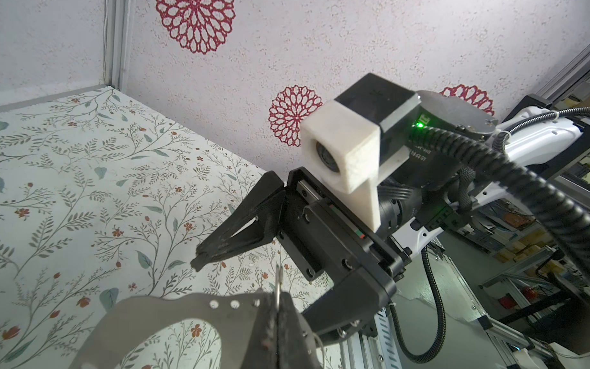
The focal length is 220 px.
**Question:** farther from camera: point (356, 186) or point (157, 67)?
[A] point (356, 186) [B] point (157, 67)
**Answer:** B

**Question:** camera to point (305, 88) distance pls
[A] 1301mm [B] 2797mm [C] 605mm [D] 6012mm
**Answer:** C

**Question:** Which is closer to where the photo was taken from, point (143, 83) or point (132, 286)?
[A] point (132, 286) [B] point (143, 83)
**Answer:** A

